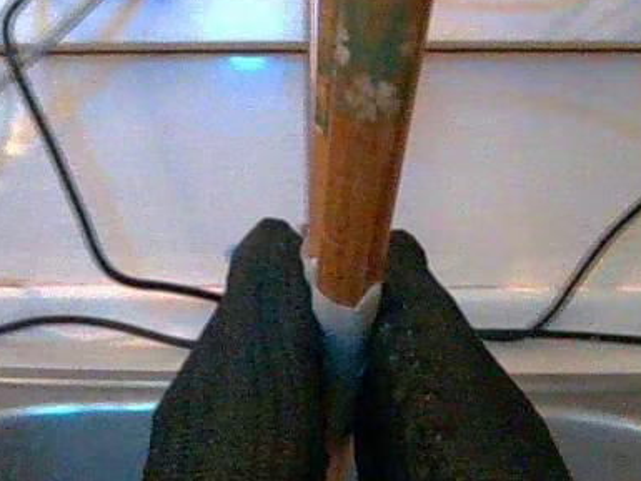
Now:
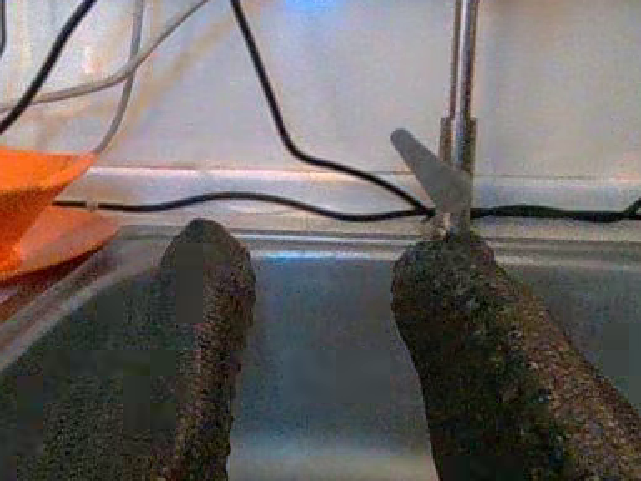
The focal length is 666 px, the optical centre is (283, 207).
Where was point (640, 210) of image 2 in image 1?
[547, 326]
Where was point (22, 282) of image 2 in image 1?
out of view
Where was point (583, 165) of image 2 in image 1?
[478, 273]
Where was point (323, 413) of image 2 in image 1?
out of view
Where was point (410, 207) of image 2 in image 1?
hidden
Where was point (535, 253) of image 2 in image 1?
hidden
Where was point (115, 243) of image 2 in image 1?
out of view
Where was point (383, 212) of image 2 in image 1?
hidden
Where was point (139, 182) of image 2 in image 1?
out of view
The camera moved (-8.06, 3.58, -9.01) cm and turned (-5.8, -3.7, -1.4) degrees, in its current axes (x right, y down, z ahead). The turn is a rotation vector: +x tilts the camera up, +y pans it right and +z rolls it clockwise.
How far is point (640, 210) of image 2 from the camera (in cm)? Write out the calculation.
In image 1: (547, 326)
Lens distortion: small
Without the rotation = (547, 326) rotated by (5.8, 3.7, 1.4) degrees = (592, 267)
Shift in y = 267 - 210 = 57 px
Pixels from centre = 267 - 207 = 60 px
Depth = (focal length · move down - pixels from centre · move ahead) / shift = (666 · 3.58 - 60 · (-9.01)) / 57 = (2384.28 - (-540.6)) / 57 = 2924.88 / 57 = 51.3 cm
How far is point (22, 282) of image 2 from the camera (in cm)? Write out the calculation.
In image 1: out of view, so can't triangulate
Estimated depth ≈ 38.9 cm
